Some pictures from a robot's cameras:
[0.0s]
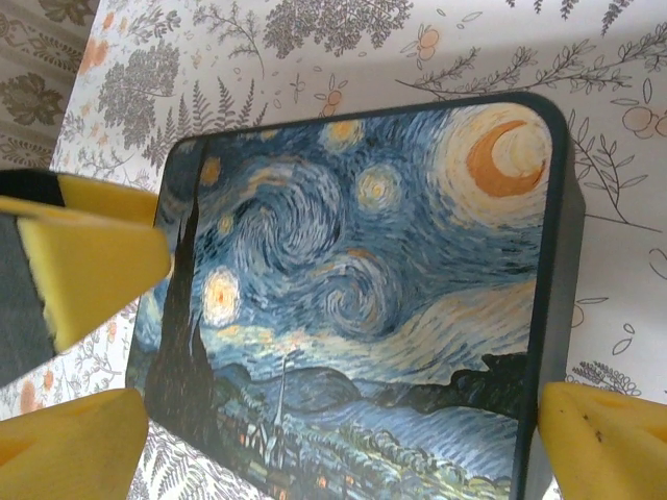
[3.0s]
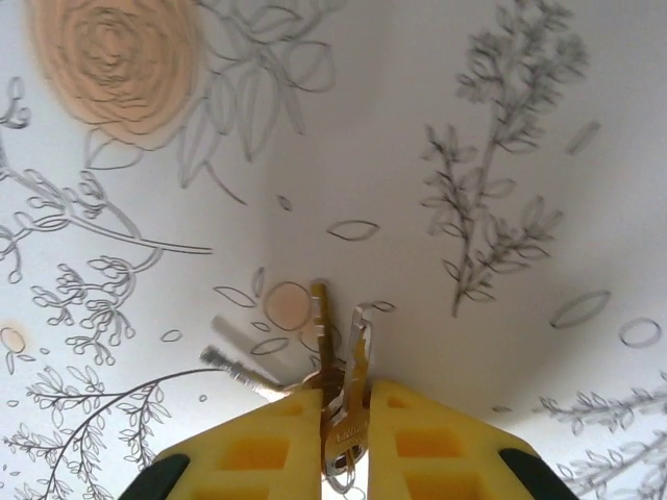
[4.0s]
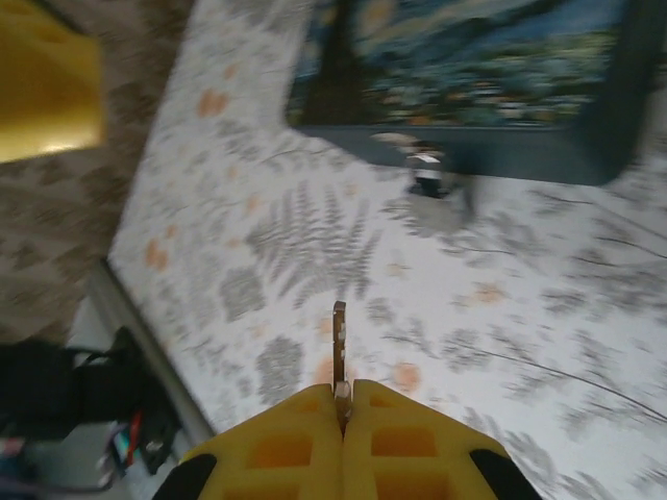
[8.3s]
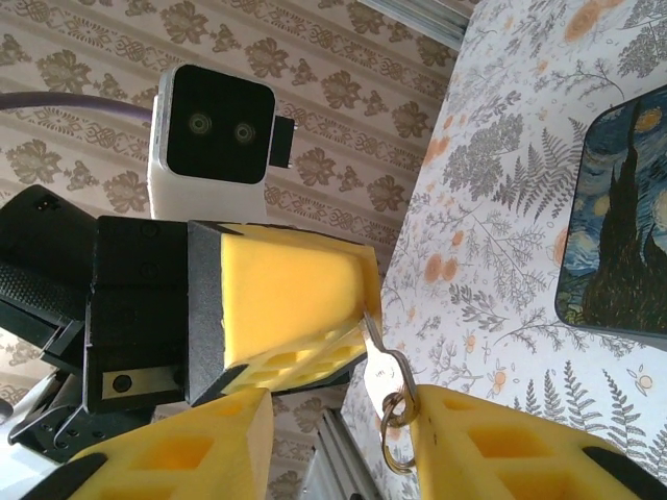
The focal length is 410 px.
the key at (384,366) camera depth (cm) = 9.0
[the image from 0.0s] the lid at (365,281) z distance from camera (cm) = 12.2
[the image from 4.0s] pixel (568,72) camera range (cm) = 13.5
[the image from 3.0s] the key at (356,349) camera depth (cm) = 9.0
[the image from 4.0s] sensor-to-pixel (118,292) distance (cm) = 57.2
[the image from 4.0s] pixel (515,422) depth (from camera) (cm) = 19.5
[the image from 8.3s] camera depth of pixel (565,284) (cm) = 22.6
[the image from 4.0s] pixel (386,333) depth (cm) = 25.6
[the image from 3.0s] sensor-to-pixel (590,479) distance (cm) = 8.8
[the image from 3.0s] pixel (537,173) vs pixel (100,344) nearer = pixel (537,173)
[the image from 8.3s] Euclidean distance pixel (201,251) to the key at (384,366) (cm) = 6.5
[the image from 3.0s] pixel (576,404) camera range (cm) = 8.2
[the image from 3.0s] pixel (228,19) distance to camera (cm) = 7.4
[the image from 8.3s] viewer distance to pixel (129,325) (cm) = 13.7
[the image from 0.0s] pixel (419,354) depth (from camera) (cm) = 10.8
